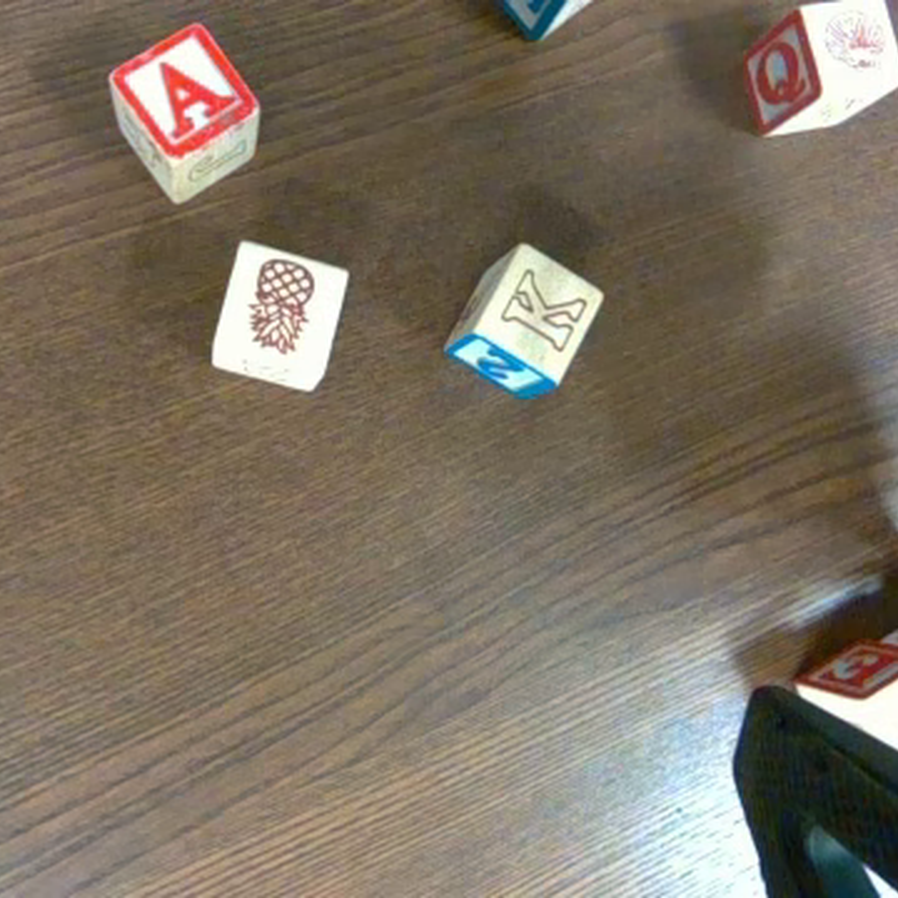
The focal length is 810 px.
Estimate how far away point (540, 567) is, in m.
0.254
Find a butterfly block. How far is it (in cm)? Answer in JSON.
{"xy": [185, 103], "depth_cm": 21.9}
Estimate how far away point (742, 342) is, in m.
0.274
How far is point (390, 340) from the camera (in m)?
0.254
